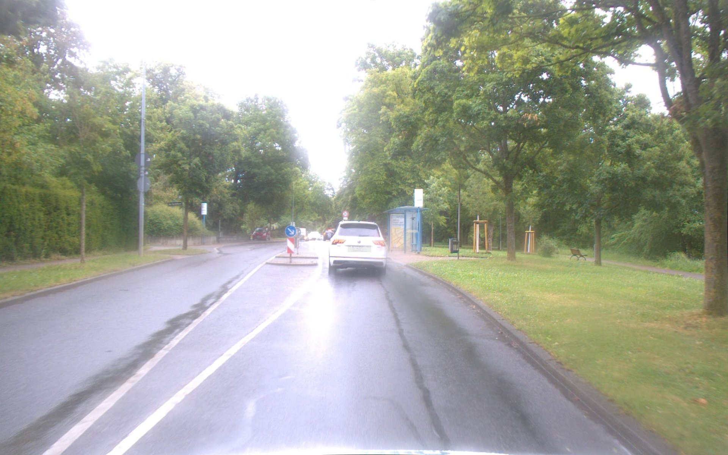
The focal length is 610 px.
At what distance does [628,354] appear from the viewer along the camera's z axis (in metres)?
7.02

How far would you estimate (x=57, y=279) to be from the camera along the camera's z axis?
43.4 feet

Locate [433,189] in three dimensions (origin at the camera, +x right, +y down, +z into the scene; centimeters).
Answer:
(430, -225, 4156)

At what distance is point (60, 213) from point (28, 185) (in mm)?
1962

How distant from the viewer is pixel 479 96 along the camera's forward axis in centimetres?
2282

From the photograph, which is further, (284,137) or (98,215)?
(284,137)

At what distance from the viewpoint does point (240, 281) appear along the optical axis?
16.1 meters

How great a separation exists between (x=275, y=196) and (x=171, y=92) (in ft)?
61.2

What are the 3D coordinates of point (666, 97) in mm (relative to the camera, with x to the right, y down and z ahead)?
(5703, -2322, 11795)

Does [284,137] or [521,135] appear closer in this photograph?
[521,135]

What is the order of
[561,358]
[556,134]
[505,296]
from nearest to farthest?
1. [561,358]
2. [505,296]
3. [556,134]

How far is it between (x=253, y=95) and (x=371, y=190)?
91.5 feet

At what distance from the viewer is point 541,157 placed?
2613 centimetres

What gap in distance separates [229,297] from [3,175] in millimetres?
7821

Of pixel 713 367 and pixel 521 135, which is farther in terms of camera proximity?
pixel 521 135

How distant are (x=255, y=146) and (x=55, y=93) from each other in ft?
121

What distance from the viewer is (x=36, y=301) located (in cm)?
1091

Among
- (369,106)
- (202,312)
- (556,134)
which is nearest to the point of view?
(202,312)

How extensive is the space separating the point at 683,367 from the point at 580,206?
87.1ft

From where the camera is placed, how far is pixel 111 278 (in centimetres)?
1585

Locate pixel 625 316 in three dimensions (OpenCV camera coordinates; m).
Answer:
(4.07, 1.40, 9.74)

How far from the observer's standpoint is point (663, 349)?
23.9ft

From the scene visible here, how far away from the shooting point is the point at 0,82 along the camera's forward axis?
9.45m
